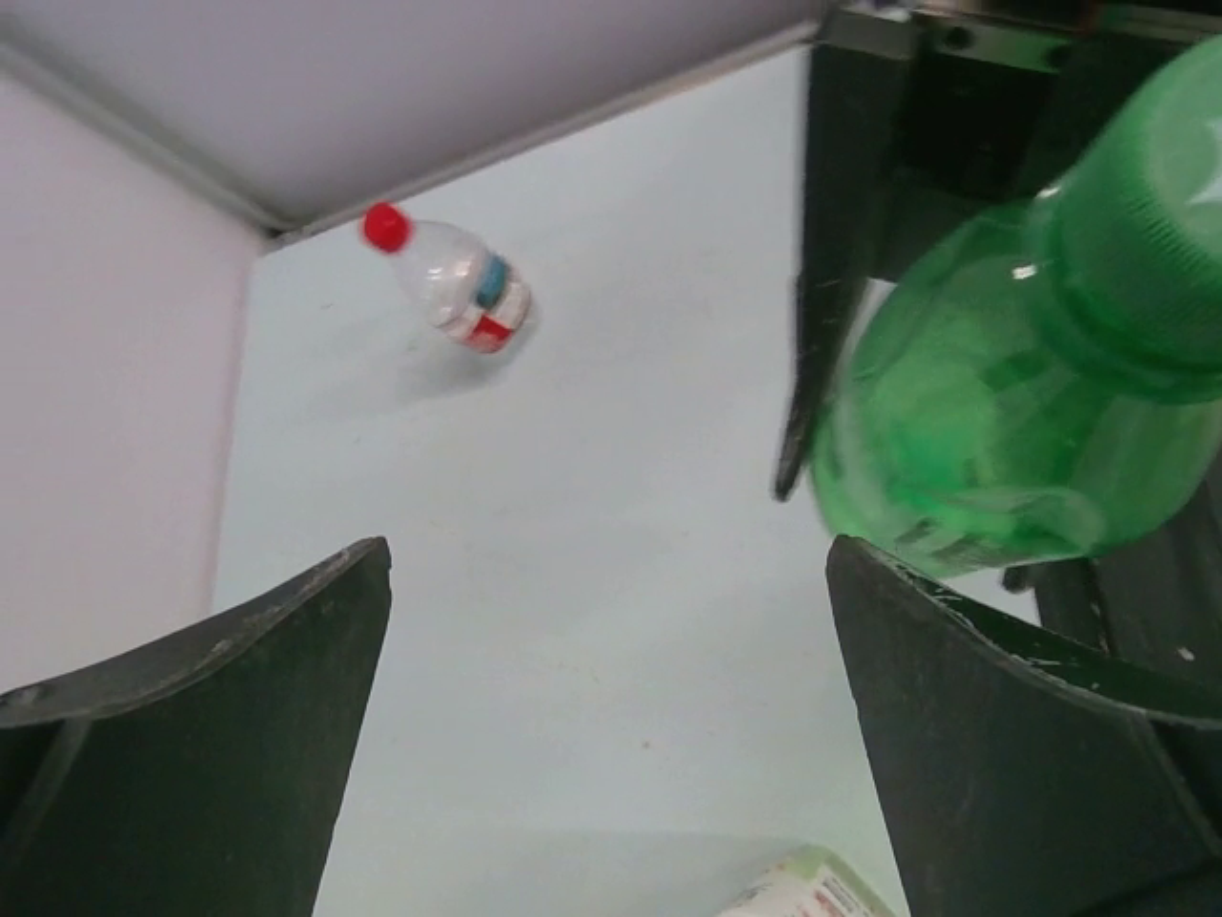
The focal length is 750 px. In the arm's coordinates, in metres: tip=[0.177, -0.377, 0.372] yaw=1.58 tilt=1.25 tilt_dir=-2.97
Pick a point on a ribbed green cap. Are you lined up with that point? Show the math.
Ribbed green cap: at (1138, 201)
Spot straight below the gripper: (870, 666)
Offset right in the image ≈ 0.085 m
Offset up in the image ≈ 0.012 m
Image right, in the arm's axes = (cos(yaw), sin(yaw)) = (cos(1.58), sin(1.58)) = (-0.009, 1.000)
Image up, in the arm's axes = (-sin(yaw), cos(yaw)) = (-1.000, -0.009)
Move = offset right × image right + offset up × image up = 0.085 × (-0.009, 1.000) + 0.012 × (-1.000, -0.009) = (-0.013, 0.085) m
Goal = tip + move = (0.177, -0.377) + (-0.013, 0.085) = (0.164, -0.292) m
Length of the move = √((-0.013)² + 0.085²) = 0.086 m
Lined up (within 0.02 m)? 0.086 ≥ 0.02, so no
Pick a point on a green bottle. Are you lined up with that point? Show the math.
Green bottle: at (1024, 409)
Spot straight below the gripper: (870, 666)
Offset right in the image ≈ 0.075 m
Offset up in the image ≈ 0.008 m
Image right, in the arm's axes = (cos(yaw), sin(yaw)) = (cos(1.58), sin(1.58)) = (-0.009, 1.000)
Image up, in the arm's axes = (-sin(yaw), cos(yaw)) = (-1.000, -0.009)
Move = offset right × image right + offset up × image up = 0.075 × (-0.009, 1.000) + 0.008 × (-1.000, -0.009) = (-0.009, 0.075) m
Goal = tip + move = (0.177, -0.377) + (-0.009, 0.075) = (0.168, -0.302) m
Length of the move = √((-0.009)² + 0.075²) = 0.076 m
Lined up (within 0.02 m)? 0.076 ≥ 0.02, so no
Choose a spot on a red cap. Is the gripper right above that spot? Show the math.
Red cap: at (388, 228)
Spot straight below the gripper: (870, 666)
Offset right in the image ≈ -0.253 m
Offset up in the image ≈ 0.281 m
Image right, in the arm's axes = (cos(yaw), sin(yaw)) = (cos(1.58), sin(1.58)) = (-0.009, 1.000)
Image up, in the arm's axes = (-sin(yaw), cos(yaw)) = (-1.000, -0.009)
Move = offset right × image right + offset up × image up = -0.253 × (-0.009, 1.000) + 0.281 × (-1.000, -0.009) = (-0.279, -0.256) m
Goal = tip + move = (0.177, -0.377) + (-0.279, -0.256) = (-0.102, -0.633) m
Length of the move = √((-0.279)² + (-0.256)²) = 0.379 m
Lined up (within 0.02 m)? 0.379 ≥ 0.02, so no
